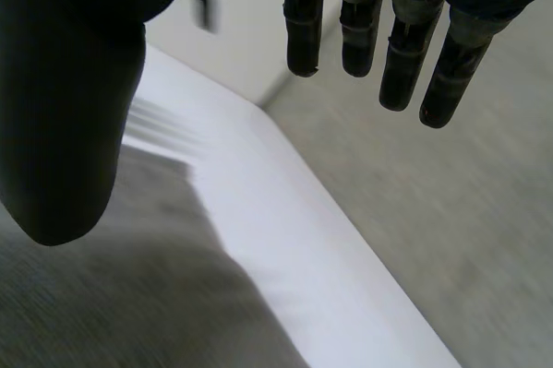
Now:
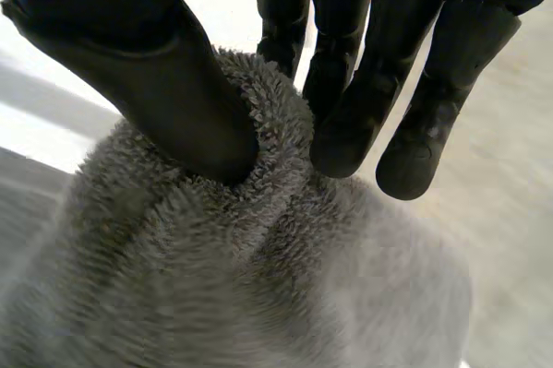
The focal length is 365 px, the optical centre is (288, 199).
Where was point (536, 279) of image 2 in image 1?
[503, 252]
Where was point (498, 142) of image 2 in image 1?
[469, 114]
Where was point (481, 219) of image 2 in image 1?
[452, 193]
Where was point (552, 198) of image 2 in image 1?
[520, 172]
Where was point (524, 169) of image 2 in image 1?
[495, 142]
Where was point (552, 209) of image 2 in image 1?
[520, 183]
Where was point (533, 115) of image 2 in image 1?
[504, 87]
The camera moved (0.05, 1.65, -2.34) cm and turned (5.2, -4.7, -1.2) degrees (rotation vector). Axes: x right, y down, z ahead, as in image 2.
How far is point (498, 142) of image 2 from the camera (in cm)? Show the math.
In image 1: (469, 114)
Lens distortion: small
Without the rotation = (469, 114) rotated by (-5.2, 4.7, 1.2) degrees = (506, 149)
Disparity in x = 506 - 498 = 8 px, too small to triangulate
Estimated depth ~ 64.1 cm
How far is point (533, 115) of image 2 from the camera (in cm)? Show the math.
In image 1: (504, 87)
Lens distortion: small
Without the rotation = (504, 87) rotated by (-5.2, 4.7, 1.2) degrees = (543, 122)
Disparity in x = 543 - 533 = 10 px
Pixels from centre = 543 - 288 = 255 px
Depth = (focal length * move right - pixels from centre * move ahead) / disparity = (365 * 0.05 - 255 * (-2.34)) / 10 = (18.25 - (-596.7)) / 10 = 614.95 / 10 = 61.5 cm
